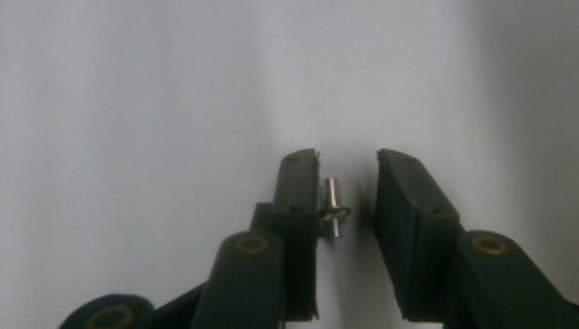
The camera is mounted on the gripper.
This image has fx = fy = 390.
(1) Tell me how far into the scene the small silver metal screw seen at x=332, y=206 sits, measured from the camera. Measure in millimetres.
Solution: I'd say 107 mm.
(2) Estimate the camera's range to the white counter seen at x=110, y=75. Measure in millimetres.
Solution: I'd estimate 123 mm.
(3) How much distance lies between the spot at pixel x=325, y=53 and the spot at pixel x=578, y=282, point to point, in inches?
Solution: My estimate is 3.8 in.
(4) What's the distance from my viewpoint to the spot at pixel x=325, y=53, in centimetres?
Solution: The spot at pixel x=325, y=53 sits about 11.9 cm away.
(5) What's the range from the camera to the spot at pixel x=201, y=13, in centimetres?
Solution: 12.4 cm from the camera.
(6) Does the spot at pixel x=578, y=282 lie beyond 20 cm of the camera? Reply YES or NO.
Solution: NO
